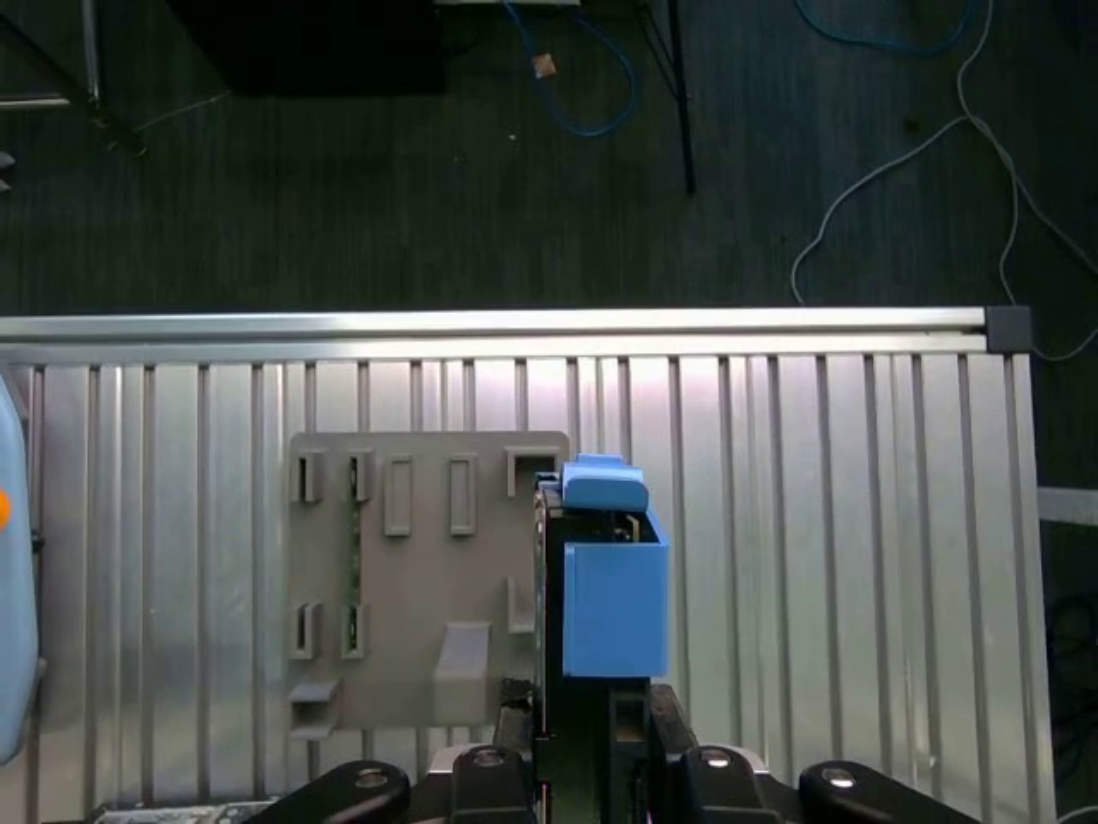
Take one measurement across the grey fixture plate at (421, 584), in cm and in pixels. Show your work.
Physical size ~ 21.7 cm
Edges: (421, 433), (421, 728)
Apparent size = 728 - 433 = 295 px
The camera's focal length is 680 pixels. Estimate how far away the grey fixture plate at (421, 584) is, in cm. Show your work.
Distance from the camera = focal length * physical size / apparent size = 680 * 21.7 / 295 = 50.0 cm
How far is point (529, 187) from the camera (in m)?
1.35
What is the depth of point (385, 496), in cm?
49.7
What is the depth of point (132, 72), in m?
1.32
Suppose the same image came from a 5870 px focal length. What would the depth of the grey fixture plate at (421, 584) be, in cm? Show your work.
Distance from the camera = focal length * physical size / apparent size = 5870 * 21.7 / 295 = 431.8 cm
